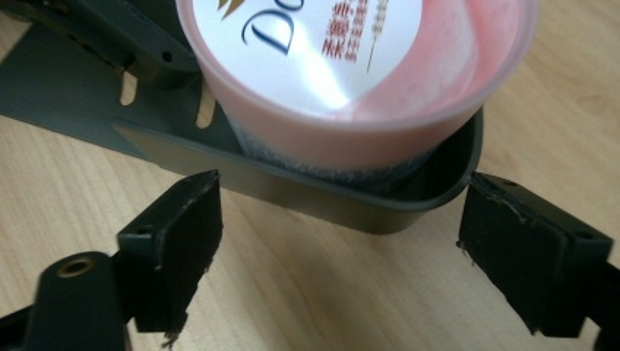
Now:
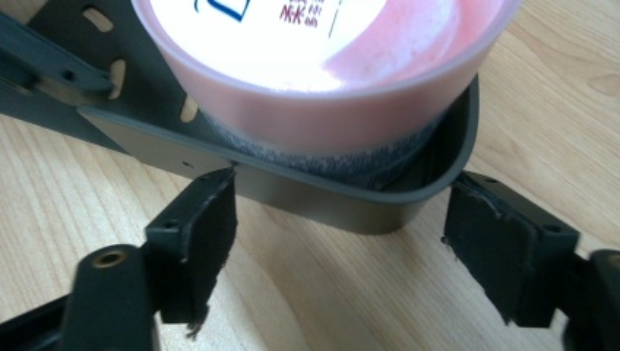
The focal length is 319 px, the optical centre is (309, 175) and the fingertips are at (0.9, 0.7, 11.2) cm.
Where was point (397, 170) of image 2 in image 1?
[406, 178]
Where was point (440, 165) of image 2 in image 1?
[447, 175]
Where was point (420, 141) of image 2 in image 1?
[431, 153]
